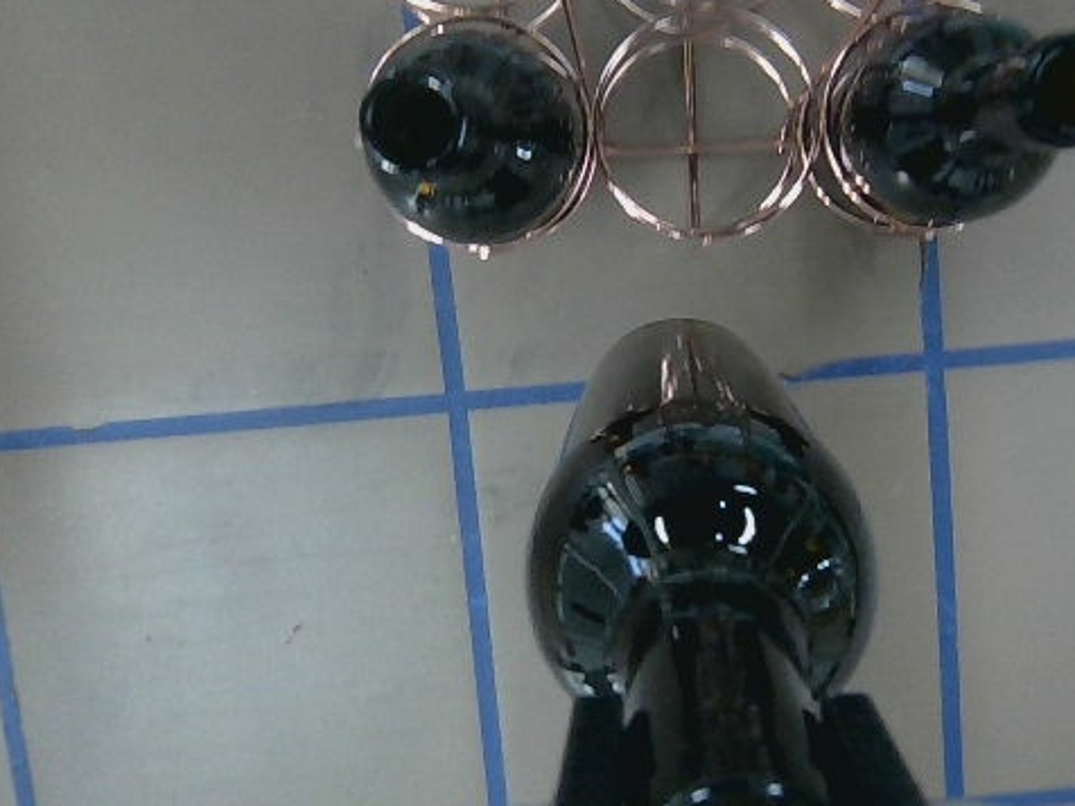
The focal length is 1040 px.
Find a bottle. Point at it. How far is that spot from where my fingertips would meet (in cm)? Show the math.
Where the fingertips would meet: pixel (723, 758), depth ≈ 16.0 cm
Bottle: pixel (951, 111), depth ≈ 32.3 cm
Ahead = object depth - fingertip depth = 32.3 - 16.0 = 16.3 cm
Right of the fingertips ≈ 8.2 cm
Down from the fingertips ≈ -13.9 cm
Total distance = √(ahead² + right² + down²) = √(16.3² + 8.2² + (-13.9)²) = 22.9 cm
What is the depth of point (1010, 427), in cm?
52.1
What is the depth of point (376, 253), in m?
0.51
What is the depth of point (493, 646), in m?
0.53
